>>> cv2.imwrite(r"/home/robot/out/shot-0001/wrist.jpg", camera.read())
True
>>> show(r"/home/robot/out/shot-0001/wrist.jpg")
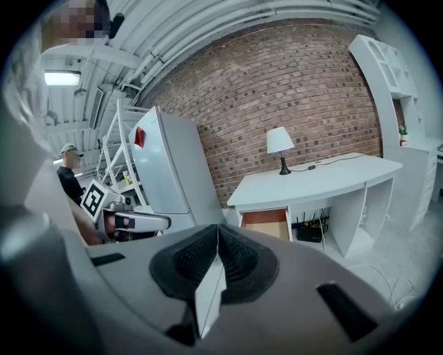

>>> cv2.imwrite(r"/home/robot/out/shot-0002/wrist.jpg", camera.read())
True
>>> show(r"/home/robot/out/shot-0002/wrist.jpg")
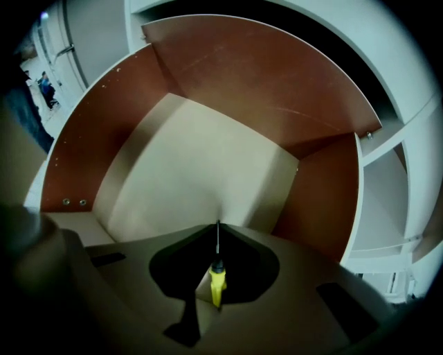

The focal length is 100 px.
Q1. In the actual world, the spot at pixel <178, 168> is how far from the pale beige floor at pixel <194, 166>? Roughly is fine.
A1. 23 millimetres

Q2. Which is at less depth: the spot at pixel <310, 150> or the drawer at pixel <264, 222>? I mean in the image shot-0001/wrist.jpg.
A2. The drawer at pixel <264, 222>

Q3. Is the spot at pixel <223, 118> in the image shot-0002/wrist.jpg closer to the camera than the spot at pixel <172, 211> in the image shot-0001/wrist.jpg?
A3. Yes

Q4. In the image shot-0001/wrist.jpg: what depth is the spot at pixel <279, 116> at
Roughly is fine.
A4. 856 millimetres

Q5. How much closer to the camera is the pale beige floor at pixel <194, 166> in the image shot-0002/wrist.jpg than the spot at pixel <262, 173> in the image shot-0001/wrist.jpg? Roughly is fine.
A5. 869 millimetres

